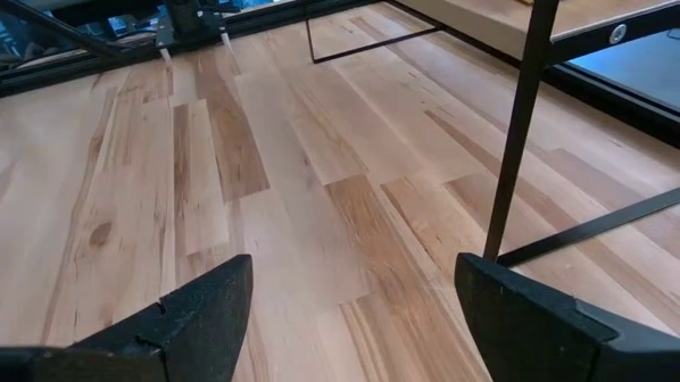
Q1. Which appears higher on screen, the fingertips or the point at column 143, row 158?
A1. The point at column 143, row 158 is higher in the 2D image.

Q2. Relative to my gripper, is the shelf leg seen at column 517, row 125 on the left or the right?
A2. It's right for the shelf leg seen at column 517, row 125.

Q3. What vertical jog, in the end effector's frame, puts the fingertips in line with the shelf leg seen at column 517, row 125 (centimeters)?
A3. Shift 3.1 cm up.

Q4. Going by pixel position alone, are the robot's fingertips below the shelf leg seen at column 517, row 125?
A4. Yes.

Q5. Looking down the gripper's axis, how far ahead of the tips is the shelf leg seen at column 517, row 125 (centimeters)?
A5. 7.3 cm in the pointing direction.

